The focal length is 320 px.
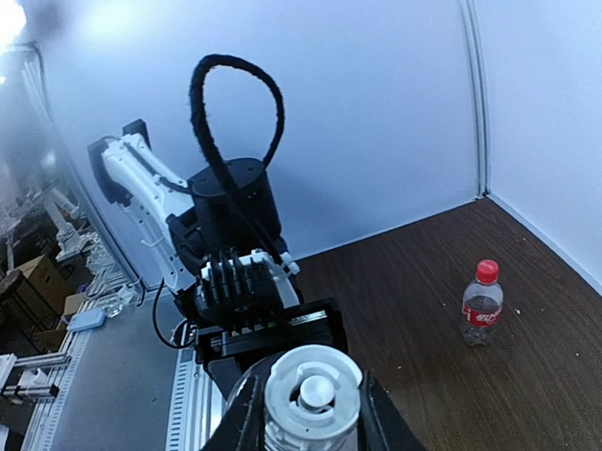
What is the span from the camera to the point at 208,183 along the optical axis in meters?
0.227

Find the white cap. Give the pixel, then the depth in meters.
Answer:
(312, 389), 0.081 meters

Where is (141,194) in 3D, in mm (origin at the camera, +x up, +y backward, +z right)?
(33, -338, -190)

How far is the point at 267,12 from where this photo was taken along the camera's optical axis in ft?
1.779

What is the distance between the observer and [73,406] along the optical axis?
1.672ft

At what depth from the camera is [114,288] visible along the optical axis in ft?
2.769

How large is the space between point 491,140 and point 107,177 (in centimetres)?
84.6

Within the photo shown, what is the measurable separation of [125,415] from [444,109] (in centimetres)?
98.1

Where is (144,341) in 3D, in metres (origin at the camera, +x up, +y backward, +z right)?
(-0.278, -0.653, -0.380)

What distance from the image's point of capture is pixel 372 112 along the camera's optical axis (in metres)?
0.679

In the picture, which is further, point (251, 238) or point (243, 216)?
point (251, 238)

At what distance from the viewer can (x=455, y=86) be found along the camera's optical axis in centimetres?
67.3

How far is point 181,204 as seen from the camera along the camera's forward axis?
0.321 meters

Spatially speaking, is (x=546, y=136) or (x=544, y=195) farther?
(x=544, y=195)

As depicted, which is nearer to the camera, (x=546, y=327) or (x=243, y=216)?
(x=243, y=216)

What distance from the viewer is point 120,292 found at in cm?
78.2

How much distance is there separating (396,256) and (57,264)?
10.334 feet
